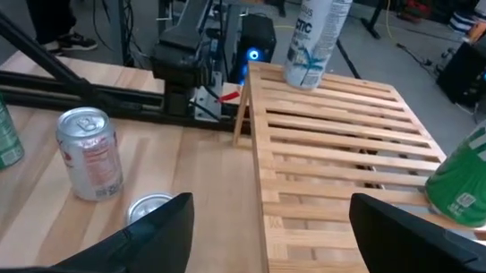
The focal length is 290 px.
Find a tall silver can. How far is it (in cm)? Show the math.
Position in the image: (322, 16)
Edge pixels: (293, 32), (333, 47)
Apparent size = √((333 − 293)² + (47 − 32)²) = 43 px
Physical size ≈ 5.4 cm
Distance from the camera = focal length × physical size ÷ apparent size = 290 × 5.4 ÷ 43 = 36.4 cm
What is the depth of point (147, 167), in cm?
47.4
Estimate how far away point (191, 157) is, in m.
0.51
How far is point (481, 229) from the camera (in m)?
0.29
